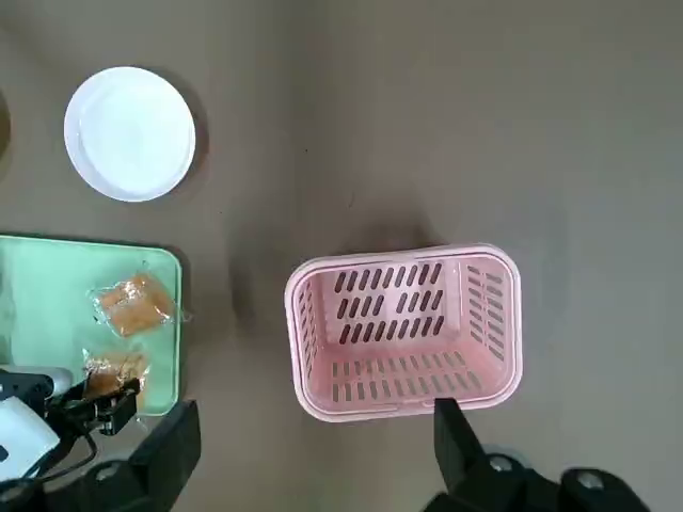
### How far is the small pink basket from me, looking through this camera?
The camera is 64.3 centimeters from the small pink basket.

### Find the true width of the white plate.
Probably around 18.5 centimeters.

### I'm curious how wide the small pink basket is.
Probably around 27.5 centimeters.

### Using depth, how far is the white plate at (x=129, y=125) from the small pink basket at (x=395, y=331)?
approx 49.6 centimeters

